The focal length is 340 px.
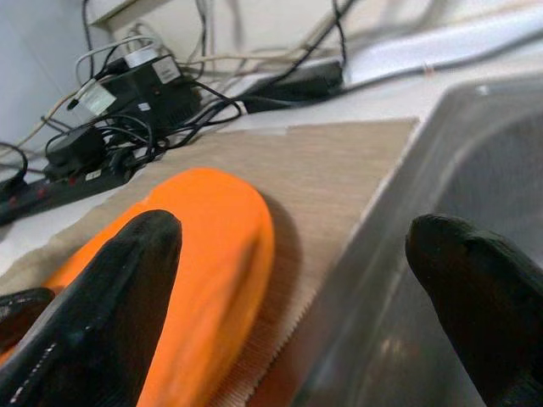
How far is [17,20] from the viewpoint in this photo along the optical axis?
1.928 feet

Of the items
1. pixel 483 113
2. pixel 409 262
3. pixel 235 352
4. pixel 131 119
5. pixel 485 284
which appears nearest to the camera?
pixel 485 284

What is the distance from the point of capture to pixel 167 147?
18.87 inches

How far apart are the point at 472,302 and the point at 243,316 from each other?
0.116 meters

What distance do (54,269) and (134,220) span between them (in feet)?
0.951

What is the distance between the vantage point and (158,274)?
0.264 feet

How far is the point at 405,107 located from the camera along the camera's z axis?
1.035 ft

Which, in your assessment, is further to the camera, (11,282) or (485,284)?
(11,282)

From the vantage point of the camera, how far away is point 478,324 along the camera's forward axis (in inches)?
2.84

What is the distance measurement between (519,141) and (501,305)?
0.739 feet

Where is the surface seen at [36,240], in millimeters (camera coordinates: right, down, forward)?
(-278, 50, 399)

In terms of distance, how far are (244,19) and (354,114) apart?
245 millimetres

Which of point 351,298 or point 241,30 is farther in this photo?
point 241,30

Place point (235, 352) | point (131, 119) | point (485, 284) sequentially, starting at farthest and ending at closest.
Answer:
1. point (131, 119)
2. point (235, 352)
3. point (485, 284)

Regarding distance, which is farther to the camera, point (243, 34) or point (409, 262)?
point (243, 34)

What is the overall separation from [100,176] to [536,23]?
50.2cm

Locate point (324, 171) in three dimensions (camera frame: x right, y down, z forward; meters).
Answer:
(0.044, -0.022, 0.275)

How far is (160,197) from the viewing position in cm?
27.3

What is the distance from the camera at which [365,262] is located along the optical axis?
18.1 centimetres

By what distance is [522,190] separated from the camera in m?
0.245

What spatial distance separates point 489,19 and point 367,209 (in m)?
0.260

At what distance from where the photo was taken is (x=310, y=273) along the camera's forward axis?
0.186 m

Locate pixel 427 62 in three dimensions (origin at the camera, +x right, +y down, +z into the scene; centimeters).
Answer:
(16.7, -14.5, 35.6)
